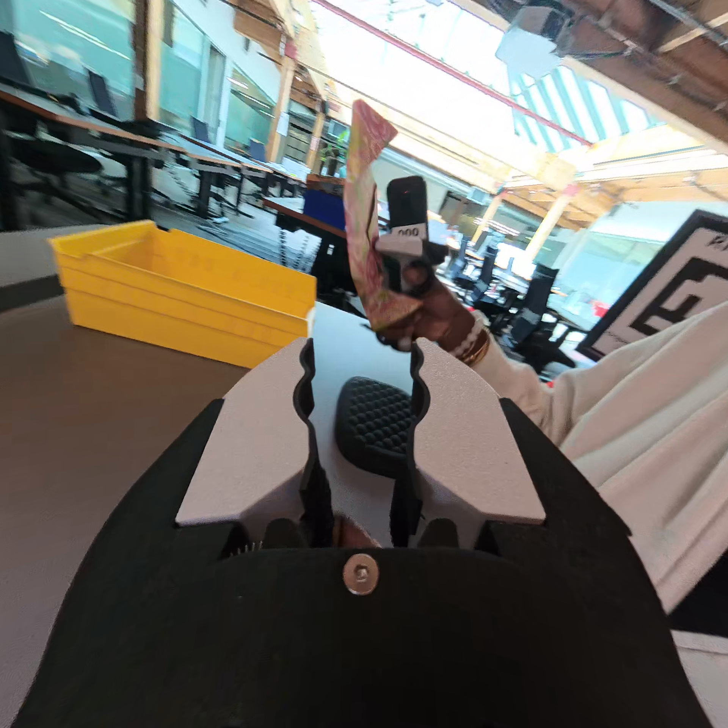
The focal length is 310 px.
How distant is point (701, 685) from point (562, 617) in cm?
20.6

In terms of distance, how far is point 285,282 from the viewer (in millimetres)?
562

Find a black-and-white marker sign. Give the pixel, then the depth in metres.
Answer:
(677, 287), 0.563 metres

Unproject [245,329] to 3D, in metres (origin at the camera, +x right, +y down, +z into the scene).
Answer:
(-0.152, -0.044, 0.392)

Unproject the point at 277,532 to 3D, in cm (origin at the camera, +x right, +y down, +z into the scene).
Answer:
(-1.6, 3.2, 5.8)

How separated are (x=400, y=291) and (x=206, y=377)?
0.266m

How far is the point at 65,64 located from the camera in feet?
12.006

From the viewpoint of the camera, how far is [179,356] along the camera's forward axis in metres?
0.401

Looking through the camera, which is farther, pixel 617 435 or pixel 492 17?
pixel 492 17

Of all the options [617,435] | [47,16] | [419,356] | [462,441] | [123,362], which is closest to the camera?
[462,441]

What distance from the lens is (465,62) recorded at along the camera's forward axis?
4524 millimetres

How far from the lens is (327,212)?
1.713m

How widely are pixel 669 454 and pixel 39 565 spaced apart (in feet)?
1.408

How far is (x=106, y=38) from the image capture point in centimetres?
385.3

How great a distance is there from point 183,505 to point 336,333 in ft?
1.946

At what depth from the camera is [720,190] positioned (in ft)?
13.803

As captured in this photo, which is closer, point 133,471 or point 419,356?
point 419,356

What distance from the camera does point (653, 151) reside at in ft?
14.352
